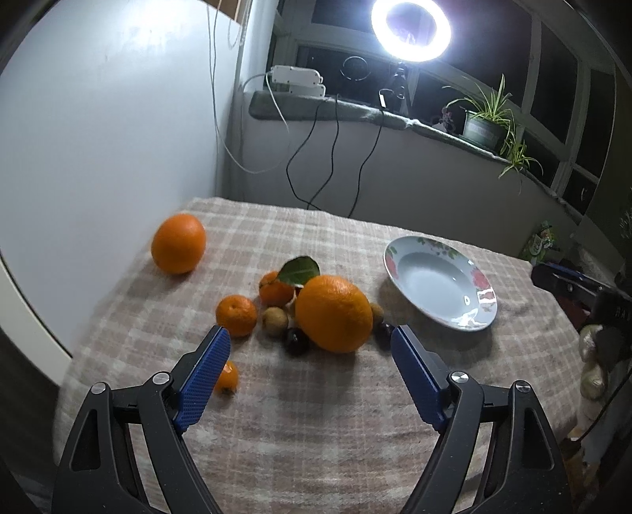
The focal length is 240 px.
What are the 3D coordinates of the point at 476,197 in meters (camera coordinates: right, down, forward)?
(0.545, -0.217, 0.648)

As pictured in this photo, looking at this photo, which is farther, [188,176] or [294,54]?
[294,54]

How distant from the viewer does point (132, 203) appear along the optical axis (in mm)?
257

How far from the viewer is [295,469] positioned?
5.05 inches

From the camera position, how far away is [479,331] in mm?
255

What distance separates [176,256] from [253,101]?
494mm

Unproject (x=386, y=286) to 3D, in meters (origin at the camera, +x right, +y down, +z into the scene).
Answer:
(0.095, 0.030, 0.302)

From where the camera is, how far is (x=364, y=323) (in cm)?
18.7

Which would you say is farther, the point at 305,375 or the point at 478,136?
the point at 478,136

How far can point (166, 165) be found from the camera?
0.33m

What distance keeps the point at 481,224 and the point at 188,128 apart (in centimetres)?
91.3

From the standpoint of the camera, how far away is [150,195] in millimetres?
298

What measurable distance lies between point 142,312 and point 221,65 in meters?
0.52

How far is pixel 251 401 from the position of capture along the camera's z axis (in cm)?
16.7

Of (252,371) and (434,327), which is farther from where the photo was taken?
(434,327)

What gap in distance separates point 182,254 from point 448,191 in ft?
2.40

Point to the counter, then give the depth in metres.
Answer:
[316,435], 0.152 metres

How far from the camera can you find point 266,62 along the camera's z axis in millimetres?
643
